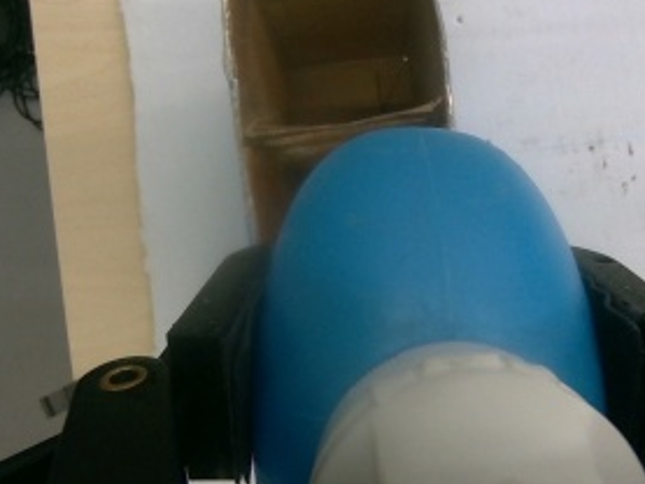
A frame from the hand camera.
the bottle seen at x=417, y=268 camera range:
7.6 centimetres
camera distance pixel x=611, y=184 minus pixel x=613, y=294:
30.8 centimetres
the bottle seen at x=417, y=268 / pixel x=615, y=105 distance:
40.3 centimetres
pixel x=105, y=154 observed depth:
45.6 centimetres
